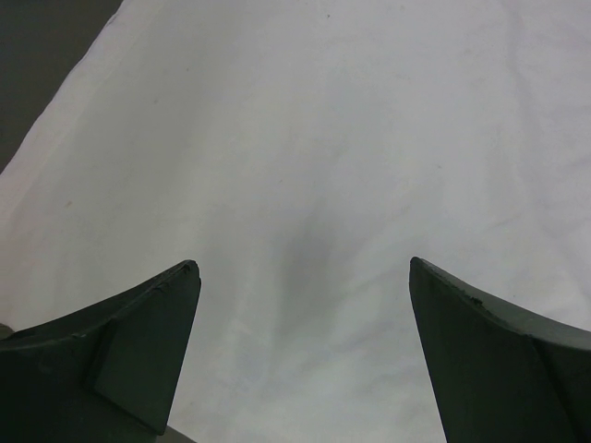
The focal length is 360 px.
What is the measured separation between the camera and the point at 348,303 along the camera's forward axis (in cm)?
22.6

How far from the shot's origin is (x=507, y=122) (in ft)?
0.806

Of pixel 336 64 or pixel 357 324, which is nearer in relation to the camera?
pixel 357 324

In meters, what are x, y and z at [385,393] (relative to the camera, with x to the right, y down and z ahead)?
(0.052, 0.105, 0.219)

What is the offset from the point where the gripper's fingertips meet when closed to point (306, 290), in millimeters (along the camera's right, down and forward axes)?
(3, 24, 77)

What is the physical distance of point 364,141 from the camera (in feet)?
0.792

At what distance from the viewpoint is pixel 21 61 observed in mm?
245

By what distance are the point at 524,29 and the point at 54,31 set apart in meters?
0.333

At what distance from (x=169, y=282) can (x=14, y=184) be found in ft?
0.622

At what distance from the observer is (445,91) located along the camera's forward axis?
0.813 feet

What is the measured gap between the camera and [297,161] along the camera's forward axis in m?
0.239

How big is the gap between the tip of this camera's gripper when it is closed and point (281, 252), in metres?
0.081

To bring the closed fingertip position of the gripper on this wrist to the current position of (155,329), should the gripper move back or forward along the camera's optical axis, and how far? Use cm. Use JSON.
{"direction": "back", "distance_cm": 4.3}

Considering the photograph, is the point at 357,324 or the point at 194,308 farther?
the point at 357,324

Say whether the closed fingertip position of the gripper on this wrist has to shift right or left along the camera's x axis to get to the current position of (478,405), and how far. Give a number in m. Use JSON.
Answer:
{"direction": "right", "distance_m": 0.044}

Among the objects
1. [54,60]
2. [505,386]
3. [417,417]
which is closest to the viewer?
[505,386]

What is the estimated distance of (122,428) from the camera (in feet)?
0.288

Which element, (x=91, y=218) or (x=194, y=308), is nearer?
(x=194, y=308)

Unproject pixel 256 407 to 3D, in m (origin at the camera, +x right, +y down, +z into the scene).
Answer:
(-0.027, 0.112, 0.216)

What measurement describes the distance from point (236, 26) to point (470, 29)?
16.6 centimetres

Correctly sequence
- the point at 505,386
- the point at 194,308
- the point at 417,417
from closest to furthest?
the point at 505,386, the point at 194,308, the point at 417,417

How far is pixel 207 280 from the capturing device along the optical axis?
226 mm

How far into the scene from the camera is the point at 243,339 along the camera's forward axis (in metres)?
0.221

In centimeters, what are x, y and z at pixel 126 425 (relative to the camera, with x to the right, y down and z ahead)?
(-4.4, 5.1, 8.9)

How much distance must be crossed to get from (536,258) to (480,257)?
37 mm

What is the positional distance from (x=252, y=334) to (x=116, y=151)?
149 millimetres

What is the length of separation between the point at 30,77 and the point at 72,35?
0.134ft
